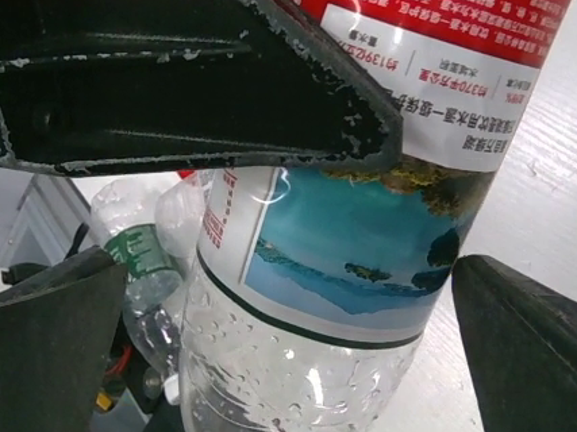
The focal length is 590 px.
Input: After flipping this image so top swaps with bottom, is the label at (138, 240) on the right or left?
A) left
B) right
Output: A)
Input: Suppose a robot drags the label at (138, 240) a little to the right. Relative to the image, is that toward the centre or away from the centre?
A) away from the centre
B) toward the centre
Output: B)
